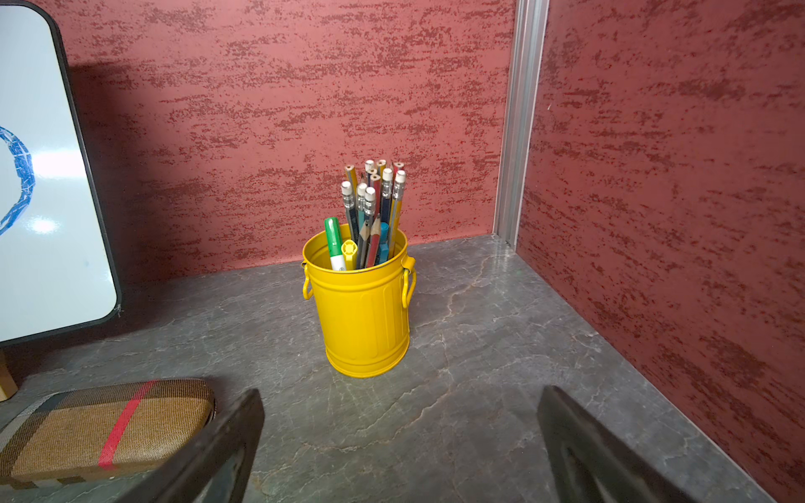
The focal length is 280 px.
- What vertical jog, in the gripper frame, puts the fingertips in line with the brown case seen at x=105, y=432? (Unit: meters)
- 0.121 m down
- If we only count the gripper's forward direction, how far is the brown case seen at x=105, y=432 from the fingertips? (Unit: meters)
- 0.066 m
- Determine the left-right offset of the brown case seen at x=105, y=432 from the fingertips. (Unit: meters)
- 0.219 m to the left
